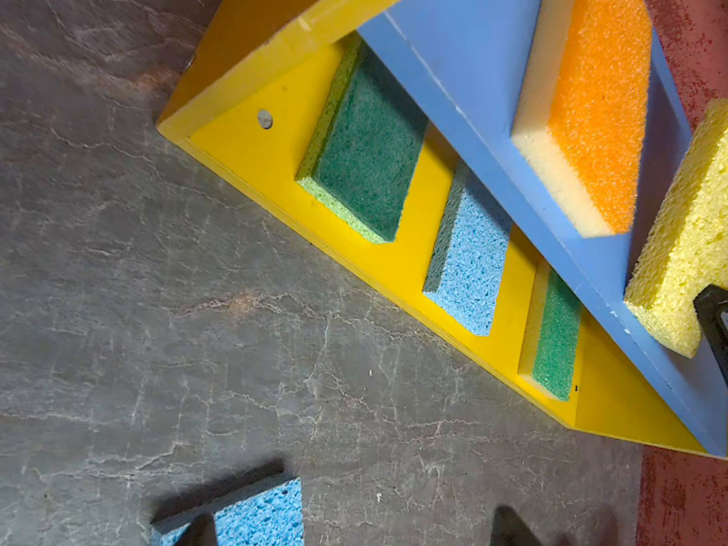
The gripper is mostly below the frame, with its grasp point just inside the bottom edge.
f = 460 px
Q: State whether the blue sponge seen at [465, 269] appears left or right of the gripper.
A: Right, as far as I can tell.
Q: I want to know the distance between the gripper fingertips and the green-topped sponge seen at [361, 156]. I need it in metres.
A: I estimate 0.213 metres.
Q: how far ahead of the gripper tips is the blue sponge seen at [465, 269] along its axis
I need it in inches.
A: 9.9 inches from the fingertips.
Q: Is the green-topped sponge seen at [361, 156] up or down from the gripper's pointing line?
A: Go up.
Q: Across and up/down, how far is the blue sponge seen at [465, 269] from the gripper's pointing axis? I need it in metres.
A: Move the gripper 0.089 metres to the right and 0.067 metres down.
